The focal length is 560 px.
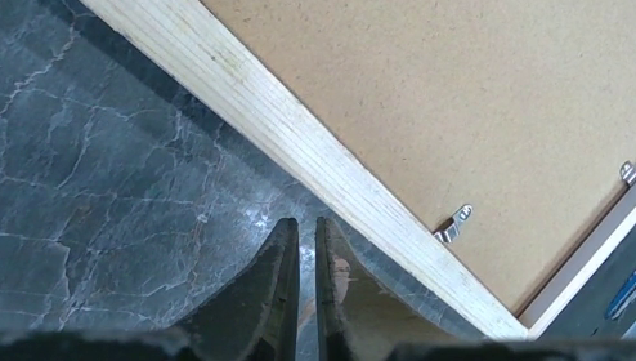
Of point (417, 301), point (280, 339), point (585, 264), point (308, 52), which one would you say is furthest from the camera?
point (585, 264)

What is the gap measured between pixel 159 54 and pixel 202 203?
0.053m

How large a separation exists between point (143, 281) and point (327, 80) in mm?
77

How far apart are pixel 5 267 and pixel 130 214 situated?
0.032 m

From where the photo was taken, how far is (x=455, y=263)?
209mm

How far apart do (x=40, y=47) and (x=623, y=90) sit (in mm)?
211

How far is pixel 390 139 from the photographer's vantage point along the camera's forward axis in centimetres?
16.7

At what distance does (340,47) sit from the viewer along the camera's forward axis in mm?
140

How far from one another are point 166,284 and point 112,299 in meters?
0.016

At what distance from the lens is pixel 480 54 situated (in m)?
0.169

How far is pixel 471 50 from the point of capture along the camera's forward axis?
166 mm

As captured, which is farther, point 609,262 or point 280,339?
point 609,262

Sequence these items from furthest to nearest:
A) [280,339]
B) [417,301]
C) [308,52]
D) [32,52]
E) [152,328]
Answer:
[417,301], [152,328], [308,52], [32,52], [280,339]

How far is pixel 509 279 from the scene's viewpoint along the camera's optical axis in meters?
0.252

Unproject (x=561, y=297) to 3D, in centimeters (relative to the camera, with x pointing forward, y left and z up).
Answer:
(27.1, -11.8, -5.6)

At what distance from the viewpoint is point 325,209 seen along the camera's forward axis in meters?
0.179

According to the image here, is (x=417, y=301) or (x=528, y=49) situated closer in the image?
(x=528, y=49)

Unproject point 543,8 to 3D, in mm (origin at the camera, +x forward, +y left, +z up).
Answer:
(174, -71, 54)

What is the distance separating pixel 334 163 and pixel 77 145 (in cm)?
6.5

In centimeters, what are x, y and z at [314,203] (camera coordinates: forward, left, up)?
(17.3, 0.1, -0.7)

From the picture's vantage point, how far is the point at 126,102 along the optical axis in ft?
0.431

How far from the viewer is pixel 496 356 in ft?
0.109

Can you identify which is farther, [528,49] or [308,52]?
[528,49]
